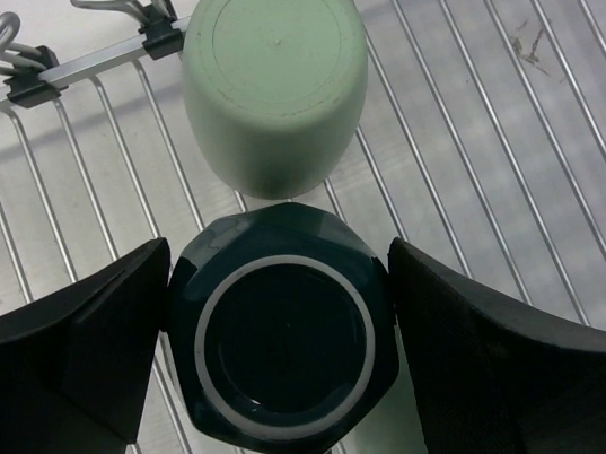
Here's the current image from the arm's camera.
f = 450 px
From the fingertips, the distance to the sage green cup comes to 60 mm.
